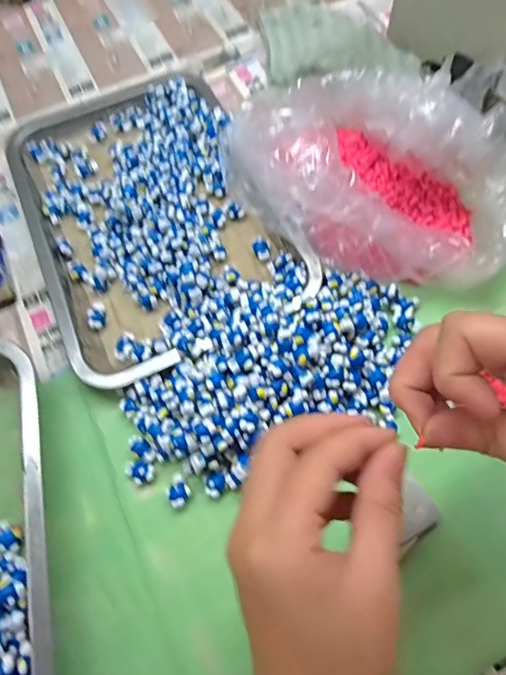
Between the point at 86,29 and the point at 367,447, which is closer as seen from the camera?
the point at 367,447

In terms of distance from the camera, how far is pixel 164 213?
390 mm

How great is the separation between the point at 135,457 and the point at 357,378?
0.168 m

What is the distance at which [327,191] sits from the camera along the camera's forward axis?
1.088ft

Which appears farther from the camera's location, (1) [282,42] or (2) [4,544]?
(1) [282,42]

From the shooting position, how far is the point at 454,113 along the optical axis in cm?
33.8

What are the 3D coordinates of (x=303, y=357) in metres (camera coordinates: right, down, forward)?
(0.035, 0.014, 0.307)

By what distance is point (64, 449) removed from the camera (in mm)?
326

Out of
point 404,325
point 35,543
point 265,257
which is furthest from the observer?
point 265,257

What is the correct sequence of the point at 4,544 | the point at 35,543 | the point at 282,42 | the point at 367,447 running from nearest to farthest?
the point at 367,447
the point at 35,543
the point at 4,544
the point at 282,42

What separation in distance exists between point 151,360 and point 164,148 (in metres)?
0.224

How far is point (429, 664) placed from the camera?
261 millimetres

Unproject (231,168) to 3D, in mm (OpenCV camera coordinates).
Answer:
(-20, -157, 421)

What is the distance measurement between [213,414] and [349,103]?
0.308 metres

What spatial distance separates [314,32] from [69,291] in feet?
1.281

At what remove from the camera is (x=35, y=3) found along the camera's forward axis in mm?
578

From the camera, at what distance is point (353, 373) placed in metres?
0.322

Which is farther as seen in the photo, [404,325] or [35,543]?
[404,325]

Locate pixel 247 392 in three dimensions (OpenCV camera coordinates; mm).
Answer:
(-4, 38, 302)

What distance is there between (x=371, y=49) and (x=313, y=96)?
0.356 ft

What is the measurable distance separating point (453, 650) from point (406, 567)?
0.050 m

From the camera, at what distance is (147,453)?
1.040 ft

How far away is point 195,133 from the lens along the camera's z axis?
440 mm
